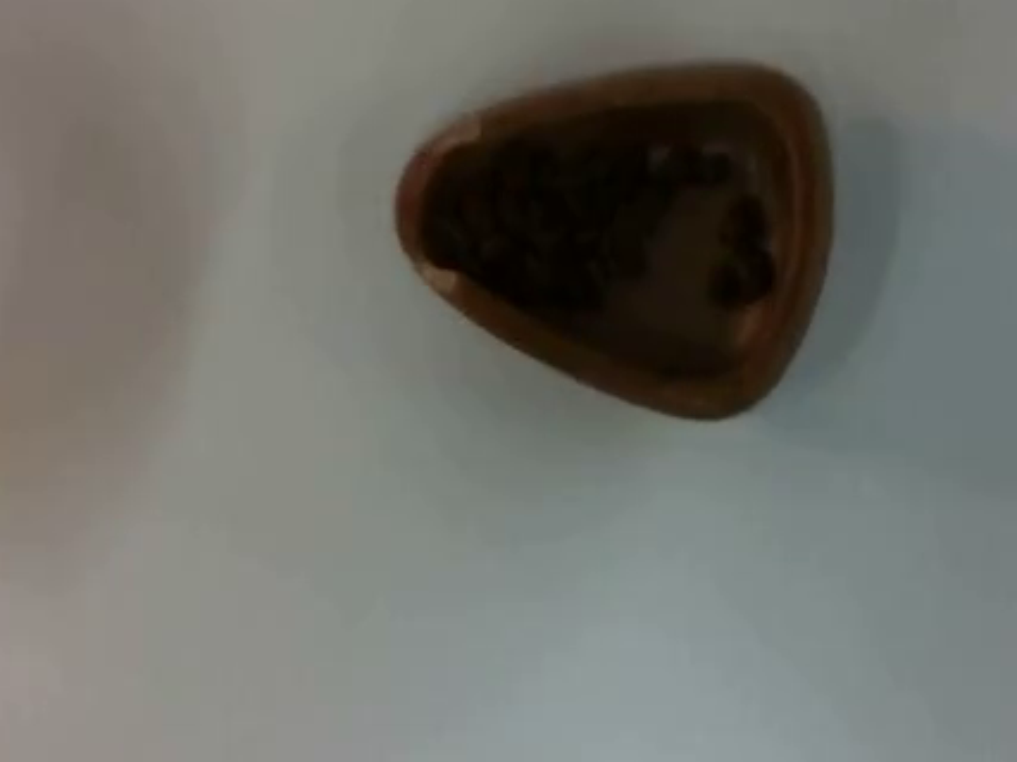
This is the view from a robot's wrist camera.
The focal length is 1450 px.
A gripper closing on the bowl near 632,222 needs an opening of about 9.1 cm.
